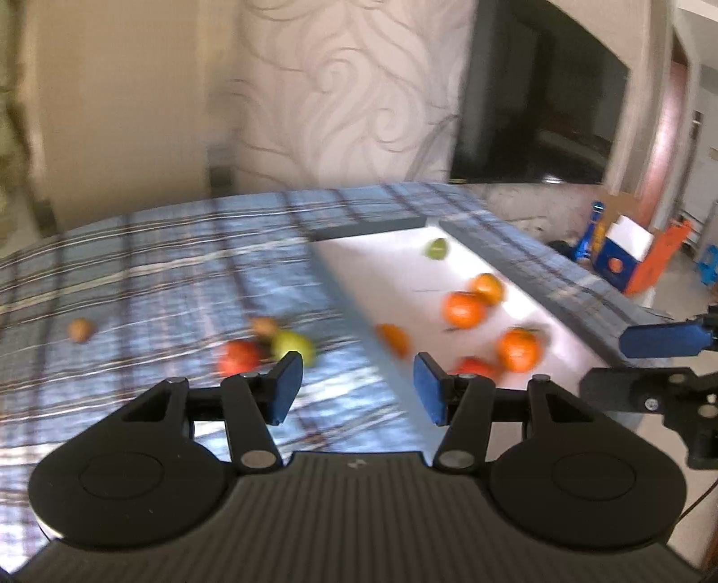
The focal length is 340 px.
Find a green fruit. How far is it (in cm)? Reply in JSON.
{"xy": [287, 341], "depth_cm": 24.6}
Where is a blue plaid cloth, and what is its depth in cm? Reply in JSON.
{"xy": [170, 282], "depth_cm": 32.2}
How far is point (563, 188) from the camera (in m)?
1.098
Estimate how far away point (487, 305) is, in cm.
32.0
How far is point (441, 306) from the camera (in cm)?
32.5
